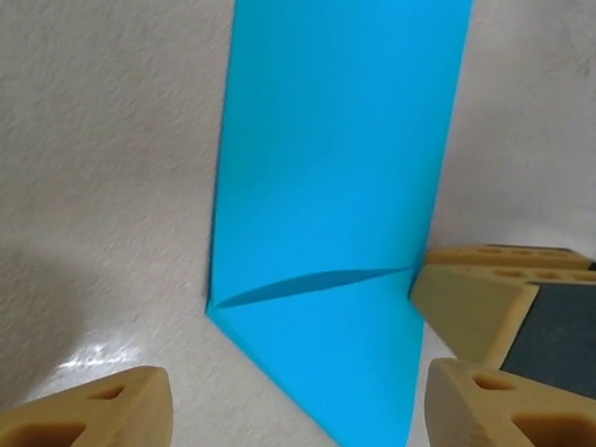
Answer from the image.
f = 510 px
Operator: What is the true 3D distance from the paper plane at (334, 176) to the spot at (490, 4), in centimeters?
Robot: 10.4
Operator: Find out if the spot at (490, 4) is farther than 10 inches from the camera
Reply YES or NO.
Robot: NO.
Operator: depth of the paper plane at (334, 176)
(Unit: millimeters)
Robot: 145
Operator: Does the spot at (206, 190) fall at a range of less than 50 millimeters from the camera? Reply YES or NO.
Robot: NO.
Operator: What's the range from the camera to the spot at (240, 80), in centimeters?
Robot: 11.2
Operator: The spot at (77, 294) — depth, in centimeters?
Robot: 9.7
